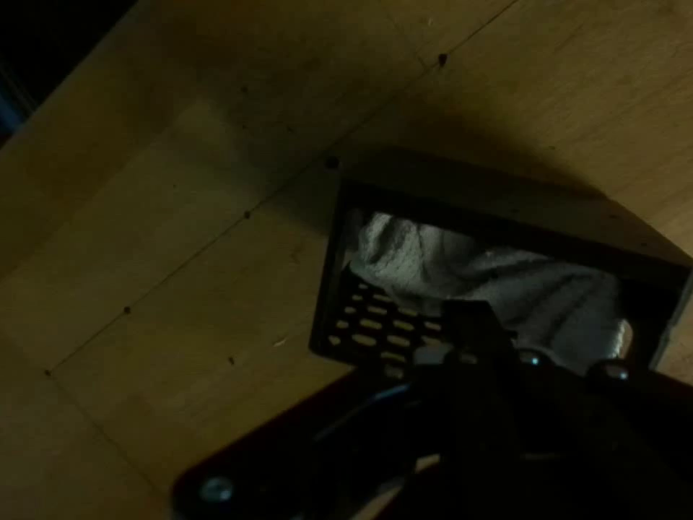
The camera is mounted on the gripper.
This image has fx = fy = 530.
Calculate the distance from the point at (390, 373) to the towel at (456, 268).
Answer:
0.178 meters
Calculate the distance from the point at (515, 153) to the point at (149, 190).
Answer:
0.243 meters
Calculate the distance from the point at (266, 269) to the point at (528, 195).
Answer:
0.187 meters
Calculate the distance from the point at (126, 349) to the point at (663, 271).
Answer:
0.373 meters
What's the distance to the towel at (456, 268) from the camera position?
Answer:
0.288 meters
In terms of distance from the camera, does the point at (266, 269) exceed the point at (515, 153)?
Answer:
yes
How far does the camera sit from the point at (390, 373)?
Answer:
0.118 meters
How far does the camera sit from the point at (663, 271)?
Answer:
0.181 meters
